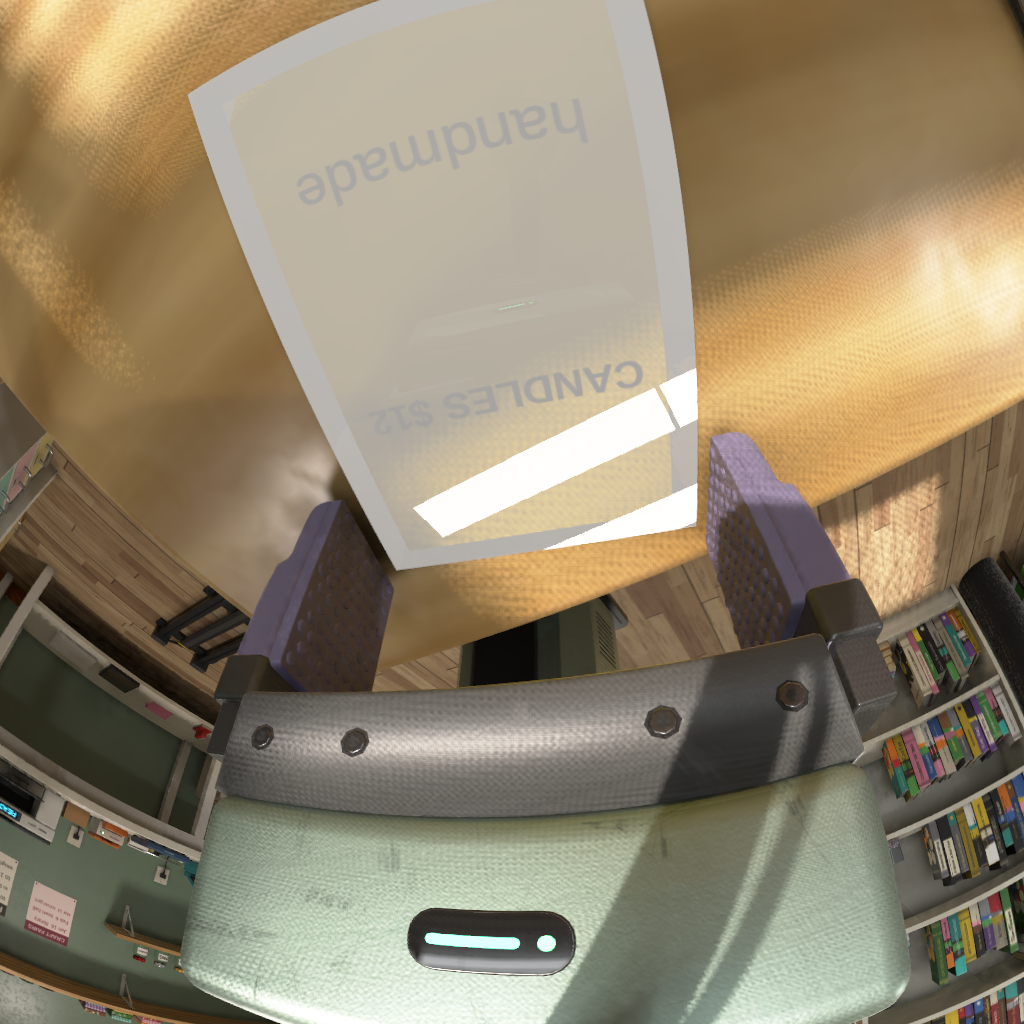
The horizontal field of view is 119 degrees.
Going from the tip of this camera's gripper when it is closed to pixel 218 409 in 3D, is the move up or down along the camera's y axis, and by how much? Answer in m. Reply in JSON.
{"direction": "up", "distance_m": 0.030}

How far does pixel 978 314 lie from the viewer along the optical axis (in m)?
0.08

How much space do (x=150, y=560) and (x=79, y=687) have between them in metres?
1.22

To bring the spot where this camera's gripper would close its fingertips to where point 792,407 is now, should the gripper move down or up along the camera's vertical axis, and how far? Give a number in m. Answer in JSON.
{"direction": "up", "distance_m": 0.029}

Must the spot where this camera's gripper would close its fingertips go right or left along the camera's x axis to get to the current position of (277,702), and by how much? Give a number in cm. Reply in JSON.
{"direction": "left", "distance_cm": 4.5}

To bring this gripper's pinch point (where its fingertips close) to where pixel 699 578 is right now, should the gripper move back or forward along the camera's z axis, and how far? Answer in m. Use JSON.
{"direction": "forward", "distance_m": 1.151}

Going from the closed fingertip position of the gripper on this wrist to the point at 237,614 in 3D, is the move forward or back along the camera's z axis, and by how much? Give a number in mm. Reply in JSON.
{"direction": "forward", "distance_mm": 1287}

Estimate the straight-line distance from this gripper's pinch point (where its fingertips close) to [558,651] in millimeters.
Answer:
693

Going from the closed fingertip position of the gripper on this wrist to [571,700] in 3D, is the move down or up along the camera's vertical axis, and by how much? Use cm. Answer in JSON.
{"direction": "down", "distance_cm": 2.3}

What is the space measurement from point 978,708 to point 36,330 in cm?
205.4

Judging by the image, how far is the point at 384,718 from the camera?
2.61 inches

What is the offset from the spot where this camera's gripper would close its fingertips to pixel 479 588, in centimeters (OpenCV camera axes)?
(-1.6, 2.1, 2.3)

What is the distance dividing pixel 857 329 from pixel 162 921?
3.01 meters

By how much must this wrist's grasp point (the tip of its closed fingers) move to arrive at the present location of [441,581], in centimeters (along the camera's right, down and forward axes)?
(-2.8, 1.9, 2.2)

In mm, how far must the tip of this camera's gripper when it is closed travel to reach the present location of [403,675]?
1667

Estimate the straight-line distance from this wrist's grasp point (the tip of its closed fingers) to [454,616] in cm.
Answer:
5.3

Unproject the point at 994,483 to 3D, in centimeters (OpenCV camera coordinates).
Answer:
(151.4, -8.9, 101.9)

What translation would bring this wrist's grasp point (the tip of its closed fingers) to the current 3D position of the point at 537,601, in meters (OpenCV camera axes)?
(0.003, 0.026, 0.027)

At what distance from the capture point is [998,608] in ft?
3.63

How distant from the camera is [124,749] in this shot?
1727 mm
